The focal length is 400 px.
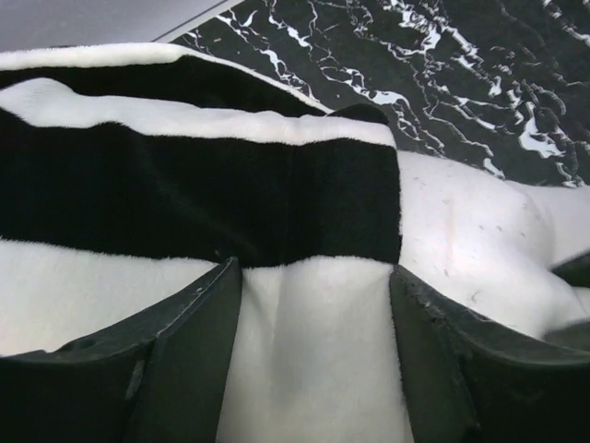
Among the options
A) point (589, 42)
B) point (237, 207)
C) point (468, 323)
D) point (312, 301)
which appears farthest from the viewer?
point (589, 42)

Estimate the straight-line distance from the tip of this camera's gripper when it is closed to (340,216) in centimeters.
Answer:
2.5

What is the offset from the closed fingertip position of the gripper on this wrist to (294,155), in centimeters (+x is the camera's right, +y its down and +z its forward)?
(-0.7, -4.6, 1.1)

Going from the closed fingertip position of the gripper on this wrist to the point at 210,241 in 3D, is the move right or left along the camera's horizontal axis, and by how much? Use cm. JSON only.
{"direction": "left", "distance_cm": 3.7}

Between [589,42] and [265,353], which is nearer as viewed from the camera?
[265,353]

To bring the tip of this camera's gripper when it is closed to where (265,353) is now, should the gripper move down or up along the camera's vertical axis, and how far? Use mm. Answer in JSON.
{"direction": "down", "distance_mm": 23}

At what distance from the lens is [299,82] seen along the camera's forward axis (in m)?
0.37

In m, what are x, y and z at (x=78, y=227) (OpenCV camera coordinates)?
(-0.079, 0.002, 0.150)

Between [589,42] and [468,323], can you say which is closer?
[468,323]

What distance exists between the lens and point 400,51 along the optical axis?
1.232 feet

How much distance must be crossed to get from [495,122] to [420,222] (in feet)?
0.82

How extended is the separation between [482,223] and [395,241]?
0.04 meters

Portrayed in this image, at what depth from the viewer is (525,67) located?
363 mm

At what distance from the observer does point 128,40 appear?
391 mm

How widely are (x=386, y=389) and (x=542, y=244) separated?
0.332ft

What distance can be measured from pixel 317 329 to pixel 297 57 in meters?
0.32

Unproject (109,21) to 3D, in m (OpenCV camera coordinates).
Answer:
(-0.170, -0.183, 0.374)

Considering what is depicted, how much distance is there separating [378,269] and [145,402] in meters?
0.09

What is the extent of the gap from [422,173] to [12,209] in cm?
16.3

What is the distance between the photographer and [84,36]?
369mm

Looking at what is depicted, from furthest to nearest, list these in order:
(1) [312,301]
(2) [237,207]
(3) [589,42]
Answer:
(3) [589,42]
(2) [237,207]
(1) [312,301]

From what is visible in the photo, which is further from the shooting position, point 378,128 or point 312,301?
point 378,128

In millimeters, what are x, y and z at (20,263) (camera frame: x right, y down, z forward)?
(-96, 15, 145)

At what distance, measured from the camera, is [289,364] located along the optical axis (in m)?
0.12

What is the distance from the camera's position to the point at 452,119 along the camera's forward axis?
0.35 m

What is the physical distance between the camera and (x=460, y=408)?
0.200ft

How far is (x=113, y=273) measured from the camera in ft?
0.47
